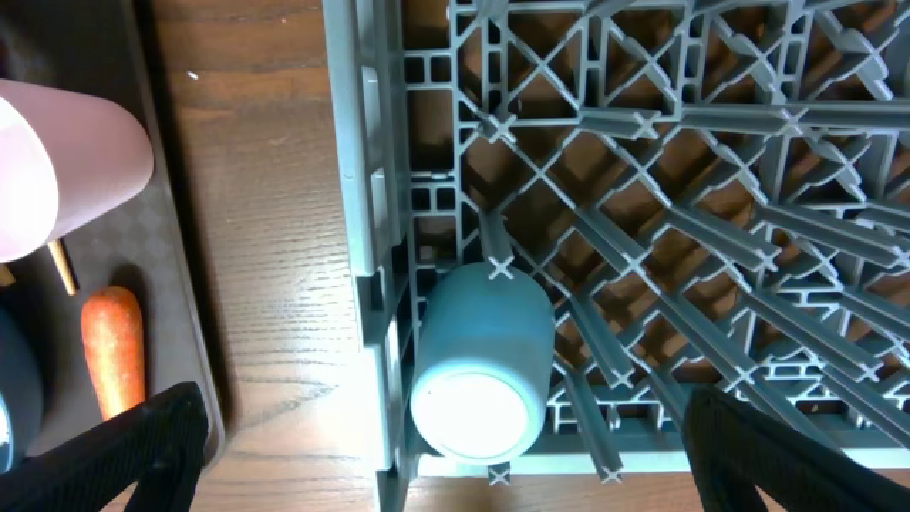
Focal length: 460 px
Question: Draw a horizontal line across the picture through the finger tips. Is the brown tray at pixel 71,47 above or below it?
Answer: Above

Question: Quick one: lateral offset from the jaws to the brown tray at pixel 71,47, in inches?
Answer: Left: 8.1 in

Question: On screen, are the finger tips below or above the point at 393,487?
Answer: Above

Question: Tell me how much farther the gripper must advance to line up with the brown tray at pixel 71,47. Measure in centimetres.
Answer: About 19.6 cm

